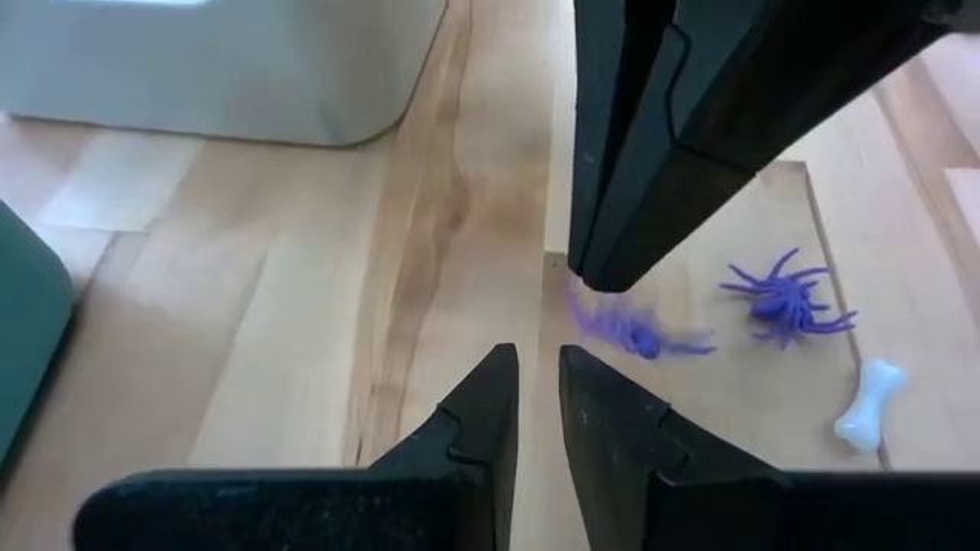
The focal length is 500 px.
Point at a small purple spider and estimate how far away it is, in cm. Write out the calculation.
Location: (623, 326)
Opposite edges: (568, 302), (701, 355)
Size in pixels = √((701 - 568)² + (355 - 302)²) = 143 px
Physical size ≈ 3.9 cm
Depth = focal length × physical size / size in pixels = 500 × 3.9 / 143 = 13.6 cm
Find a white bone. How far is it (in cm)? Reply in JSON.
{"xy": [882, 377], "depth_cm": 12.7}
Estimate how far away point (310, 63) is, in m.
0.149
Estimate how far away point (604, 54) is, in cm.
9.7
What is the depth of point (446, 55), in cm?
20.6
